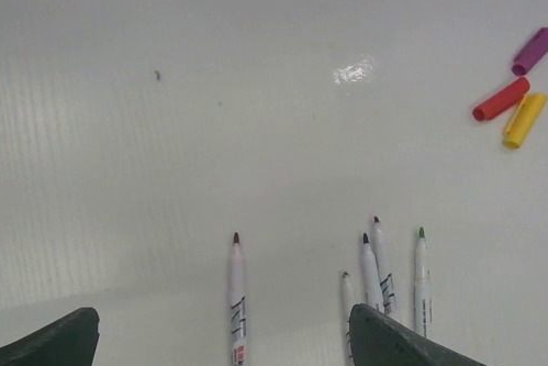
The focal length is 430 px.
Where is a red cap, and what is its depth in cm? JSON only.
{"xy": [512, 93], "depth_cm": 29.0}
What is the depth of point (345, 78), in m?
0.28
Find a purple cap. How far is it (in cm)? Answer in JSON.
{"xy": [546, 36], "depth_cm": 29.4}
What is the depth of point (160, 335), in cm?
25.5
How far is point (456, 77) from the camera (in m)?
0.29
